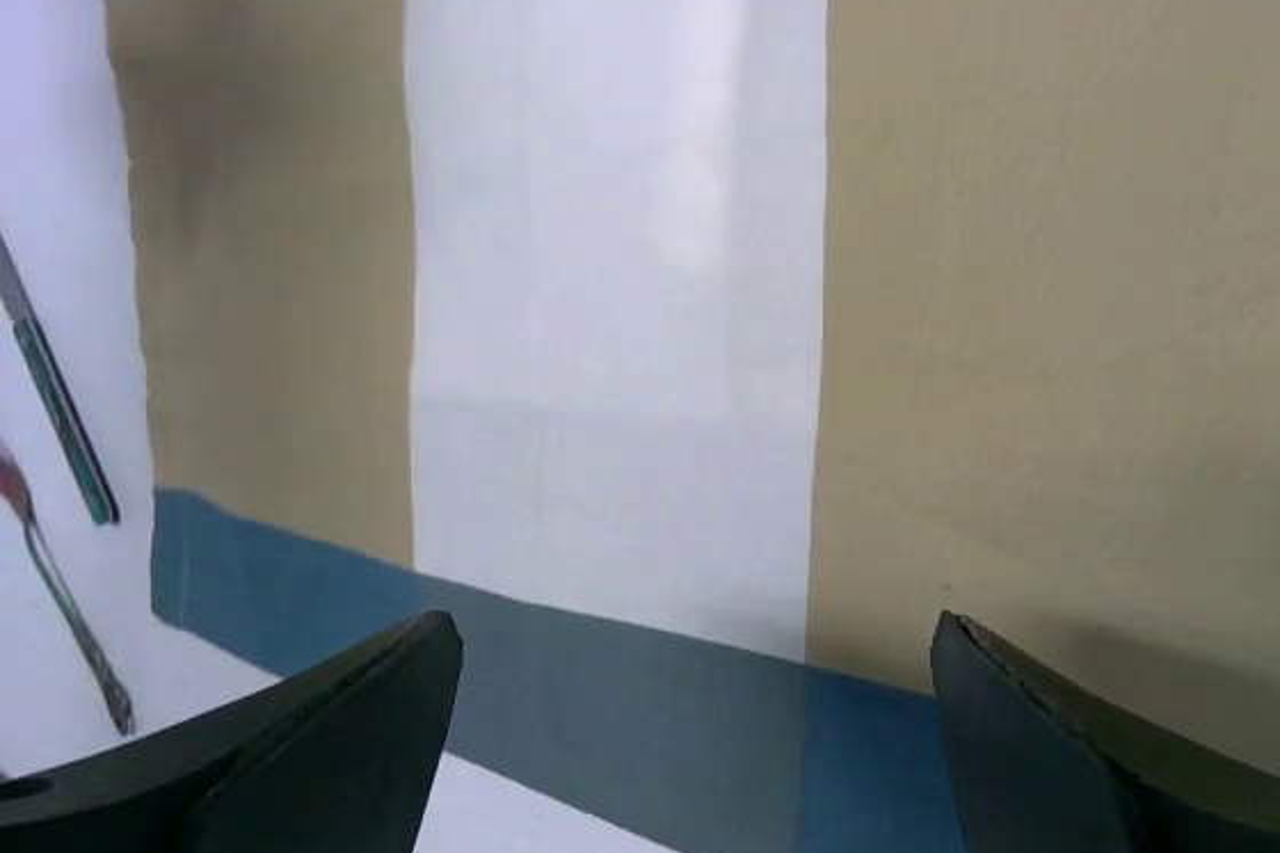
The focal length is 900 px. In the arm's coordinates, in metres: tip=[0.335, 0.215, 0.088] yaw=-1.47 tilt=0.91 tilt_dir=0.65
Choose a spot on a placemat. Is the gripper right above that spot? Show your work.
Placemat: pixel (1098, 316)
Going straight down, the gripper lands at: (876, 571)
Gap right in the picture ≈ 0.046 m
Gap up in the picture ≈ 0.056 m
Picture right, in the arm's axes = (cos(yaw), sin(yaw)) = (cos(-1.47), sin(-1.47)) = (0.101, -0.995)
Picture up, in the arm's axes = (-sin(yaw), cos(yaw)) = (0.995, 0.101)
Move = gap right × picture right + gap up × picture up = 0.046 × (0.101, -0.995) + 0.056 × (0.995, 0.101) = (0.060, -0.040) m
New position = tip + move = (0.335, 0.215) + (0.060, -0.040) = (0.395, 0.175) m
Distance to move = √(0.060² + (-0.040)²) = 0.072 m
Lined up (within 0.02 m)? 0.072 ≥ 0.02, so no
